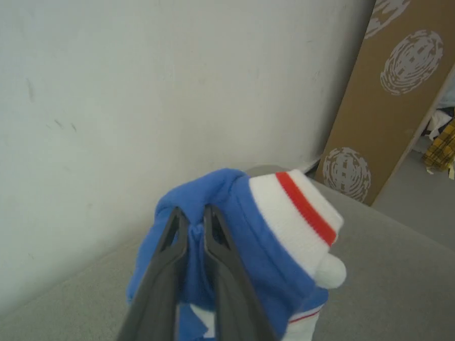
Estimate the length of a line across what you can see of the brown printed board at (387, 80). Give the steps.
Physical size: about 25.7 cm
Endpoints: (355, 63), (433, 105)
Apparent size = sqrt((433 - 355)^2 + (105 - 63)^2) = 89 px
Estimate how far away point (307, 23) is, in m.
0.61
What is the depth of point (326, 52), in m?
0.73
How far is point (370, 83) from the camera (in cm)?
78.3
